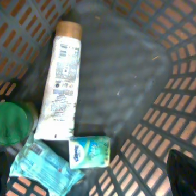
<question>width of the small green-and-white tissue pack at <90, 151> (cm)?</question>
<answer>7.5 cm</answer>
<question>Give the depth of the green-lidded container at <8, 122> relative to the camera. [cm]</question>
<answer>26.3 cm</answer>
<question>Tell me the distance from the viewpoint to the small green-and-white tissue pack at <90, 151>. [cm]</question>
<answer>31.9 cm</answer>
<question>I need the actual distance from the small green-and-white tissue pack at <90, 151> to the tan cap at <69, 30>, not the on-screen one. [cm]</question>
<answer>21.7 cm</answer>
